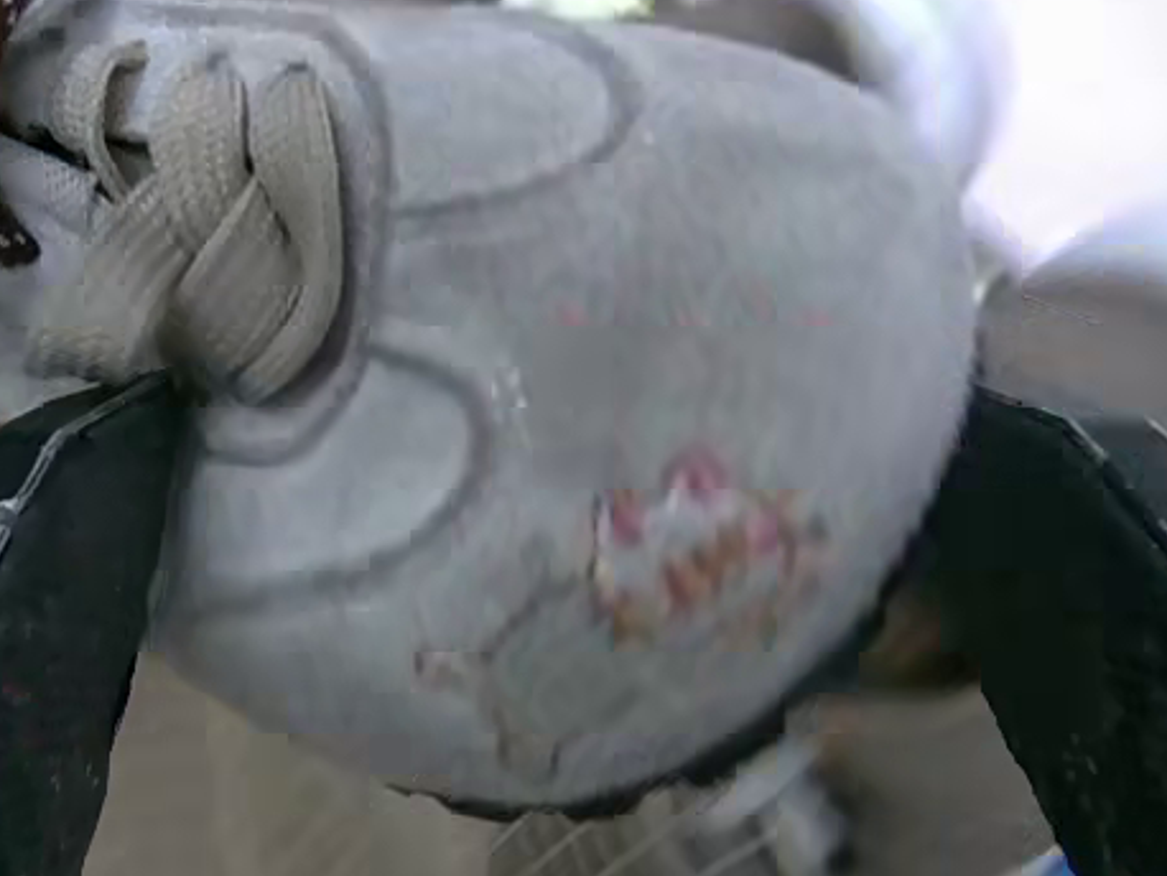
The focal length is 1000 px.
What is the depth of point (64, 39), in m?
0.097
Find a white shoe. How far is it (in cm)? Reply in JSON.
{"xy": [572, 324], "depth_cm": 7.8}
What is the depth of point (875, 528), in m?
0.078
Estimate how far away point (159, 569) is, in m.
0.090
